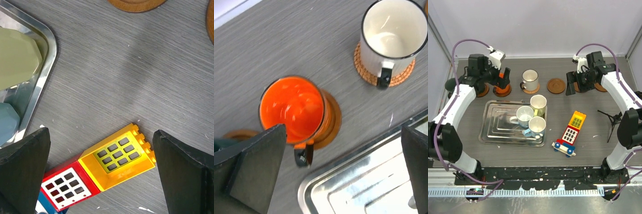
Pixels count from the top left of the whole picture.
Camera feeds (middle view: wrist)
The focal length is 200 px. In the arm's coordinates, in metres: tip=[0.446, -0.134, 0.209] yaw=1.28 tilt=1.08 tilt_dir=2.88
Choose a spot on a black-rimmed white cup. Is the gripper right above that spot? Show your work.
Black-rimmed white cup: at (395, 32)
Where the gripper would land: (350, 138)
Error right in the picture ≈ 0.072 m
Error up in the picture ≈ 0.163 m
Picture right, in the arm's axes = (cos(yaw), sin(yaw)) = (cos(1.28), sin(1.28)) = (0.287, 0.958)
Picture up, in the arm's axes = (-sin(yaw), cos(yaw)) = (-0.958, 0.287)
Move = error right × picture right + error up × picture up = 0.072 × (0.287, 0.958) + 0.163 × (-0.958, 0.287) = (-0.135, 0.116) m
Target = tip + move = (0.446, -0.134) + (-0.135, 0.116) = (0.311, -0.018) m
Length of the move = √((-0.135)² + 0.116²) = 0.178 m
Lined up (within 0.02 m)? 0.178 ≥ 0.02, so no
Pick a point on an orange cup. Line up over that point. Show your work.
Orange cup: at (291, 109)
Where the gripper would land: (350, 138)
Error right in the picture ≈ -0.099 m
Error up in the picture ≈ 0.048 m
Picture right, in the arm's axes = (cos(yaw), sin(yaw)) = (cos(1.28), sin(1.28)) = (0.287, 0.958)
Picture up, in the arm's axes = (-sin(yaw), cos(yaw)) = (-0.958, 0.287)
Move = error right × picture right + error up × picture up = -0.099 × (0.287, 0.958) + 0.048 × (-0.958, 0.287) = (-0.074, -0.081) m
Target = tip + move = (0.446, -0.134) + (-0.074, -0.081) = (0.372, -0.215) m
Length of the move = √((-0.074)² + (-0.081)²) = 0.110 m
Already lined up (within 0.02 m)? 0.110 ≥ 0.02, so no
